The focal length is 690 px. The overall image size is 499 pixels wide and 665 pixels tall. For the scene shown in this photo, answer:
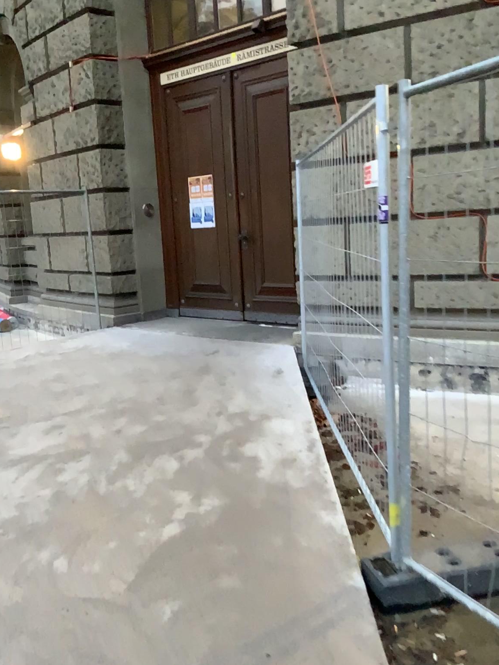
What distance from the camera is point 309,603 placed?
8.45 feet

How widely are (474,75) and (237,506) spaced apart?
219cm

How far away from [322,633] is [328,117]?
224 cm

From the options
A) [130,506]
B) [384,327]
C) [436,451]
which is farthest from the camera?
[436,451]

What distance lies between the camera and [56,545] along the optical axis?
3.08 metres

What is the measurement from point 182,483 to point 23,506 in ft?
2.66

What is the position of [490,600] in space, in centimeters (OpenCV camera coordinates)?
(94, 104, 271)

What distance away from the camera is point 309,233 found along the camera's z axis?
151 inches

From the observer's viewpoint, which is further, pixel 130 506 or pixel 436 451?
pixel 436 451

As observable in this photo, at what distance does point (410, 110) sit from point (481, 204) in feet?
1.63

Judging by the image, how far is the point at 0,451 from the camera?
4.22 metres

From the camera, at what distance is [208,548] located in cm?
298

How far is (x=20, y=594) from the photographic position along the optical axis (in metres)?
2.71

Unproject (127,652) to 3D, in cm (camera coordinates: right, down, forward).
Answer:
(-41, 108, 234)

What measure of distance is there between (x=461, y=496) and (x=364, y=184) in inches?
68.3

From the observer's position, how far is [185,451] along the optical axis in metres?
4.09

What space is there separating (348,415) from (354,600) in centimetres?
129

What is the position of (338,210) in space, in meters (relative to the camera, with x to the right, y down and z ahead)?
(0.44, -0.61, 3.44)

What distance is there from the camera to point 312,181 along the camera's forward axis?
364cm

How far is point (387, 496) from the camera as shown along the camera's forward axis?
281cm

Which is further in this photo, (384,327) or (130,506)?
(130,506)

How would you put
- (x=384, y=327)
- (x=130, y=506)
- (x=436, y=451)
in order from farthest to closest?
(x=436, y=451)
(x=130, y=506)
(x=384, y=327)
